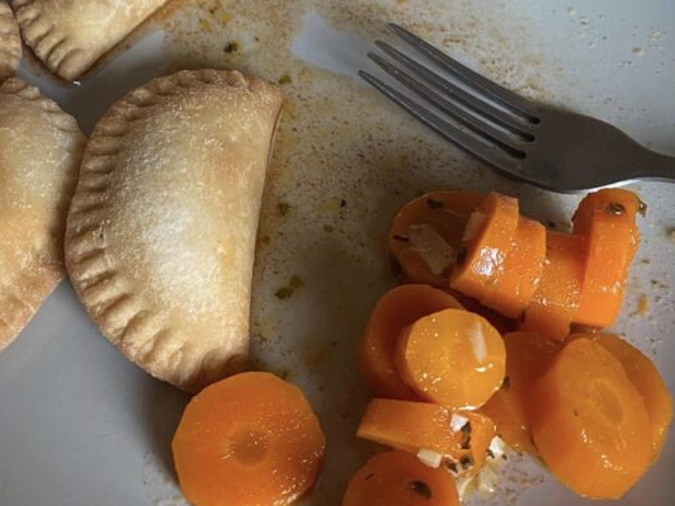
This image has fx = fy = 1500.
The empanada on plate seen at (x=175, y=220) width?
2.1 inches
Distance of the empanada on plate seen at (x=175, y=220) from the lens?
16.9 inches
